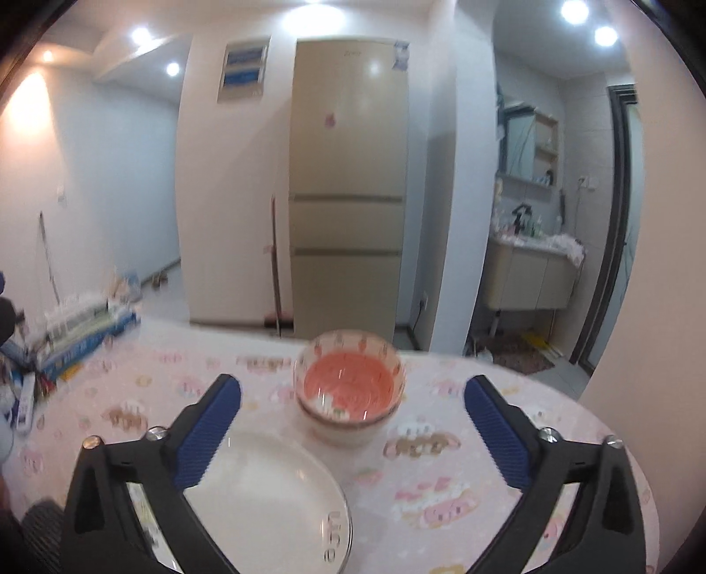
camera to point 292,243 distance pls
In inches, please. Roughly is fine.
Point 292,243 sits about 47 inches away.

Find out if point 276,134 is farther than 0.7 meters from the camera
yes

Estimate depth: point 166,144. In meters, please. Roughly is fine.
Roughly 2.48 meters.

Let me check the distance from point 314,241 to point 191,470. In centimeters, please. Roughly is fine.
Looks like 118 centimeters.

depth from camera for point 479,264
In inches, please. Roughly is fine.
About 53 inches.

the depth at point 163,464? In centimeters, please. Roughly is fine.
Its depth is about 5 centimeters.

